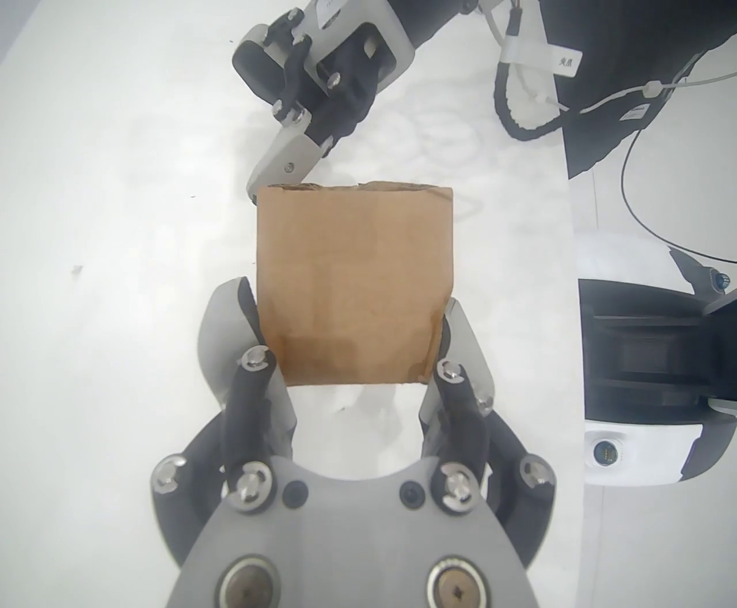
the carton depth value:
5 inches
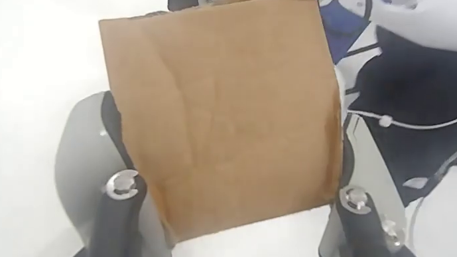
the carton depth value:
4 inches
